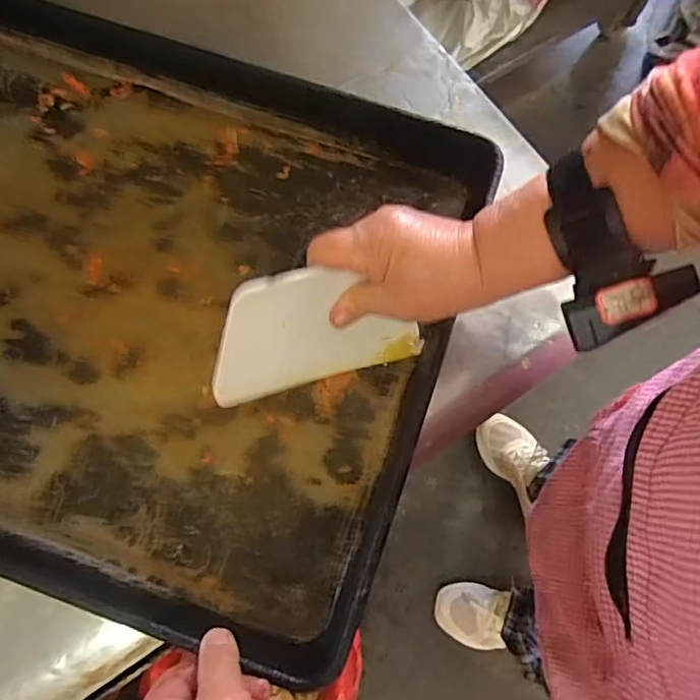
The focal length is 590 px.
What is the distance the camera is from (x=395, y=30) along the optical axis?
540 mm

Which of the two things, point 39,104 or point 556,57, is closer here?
point 39,104

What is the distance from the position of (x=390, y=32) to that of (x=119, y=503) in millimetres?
462

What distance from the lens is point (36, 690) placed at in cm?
38.1

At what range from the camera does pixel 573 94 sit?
144.6cm

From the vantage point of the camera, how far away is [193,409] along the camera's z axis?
428 mm

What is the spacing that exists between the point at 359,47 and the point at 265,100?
11.8 cm

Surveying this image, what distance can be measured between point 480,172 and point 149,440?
1.083 ft

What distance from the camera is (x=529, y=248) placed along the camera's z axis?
0.328m

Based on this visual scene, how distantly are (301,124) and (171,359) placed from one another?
8.83 inches

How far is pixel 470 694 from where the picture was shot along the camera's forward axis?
3.380 ft

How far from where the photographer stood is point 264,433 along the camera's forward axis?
16.68 inches

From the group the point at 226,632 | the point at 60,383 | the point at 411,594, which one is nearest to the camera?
the point at 226,632

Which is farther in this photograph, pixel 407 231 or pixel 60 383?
pixel 60 383

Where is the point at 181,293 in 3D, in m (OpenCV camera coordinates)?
(-0.131, -0.044, 0.457)

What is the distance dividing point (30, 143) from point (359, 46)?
0.298 meters

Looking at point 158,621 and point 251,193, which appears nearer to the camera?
point 158,621

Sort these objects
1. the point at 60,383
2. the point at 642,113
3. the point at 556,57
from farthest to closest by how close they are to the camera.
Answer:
the point at 556,57 → the point at 60,383 → the point at 642,113

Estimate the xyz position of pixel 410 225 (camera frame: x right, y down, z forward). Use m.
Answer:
(0.036, -0.074, 0.350)

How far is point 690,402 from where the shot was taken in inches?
11.93

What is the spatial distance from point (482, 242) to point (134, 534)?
297 mm

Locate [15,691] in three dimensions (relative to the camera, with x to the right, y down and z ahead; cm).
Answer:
(-21.5, 22.0, 37.9)

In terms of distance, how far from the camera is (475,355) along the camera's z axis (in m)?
0.446
